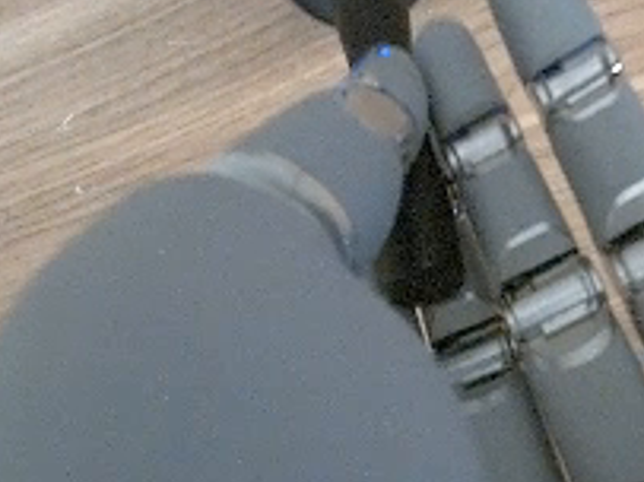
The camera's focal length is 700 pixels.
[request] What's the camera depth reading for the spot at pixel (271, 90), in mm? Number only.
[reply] 271
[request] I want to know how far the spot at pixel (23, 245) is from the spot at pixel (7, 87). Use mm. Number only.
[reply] 86
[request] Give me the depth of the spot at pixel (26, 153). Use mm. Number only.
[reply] 294
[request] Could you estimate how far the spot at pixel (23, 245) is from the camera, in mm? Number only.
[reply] 336
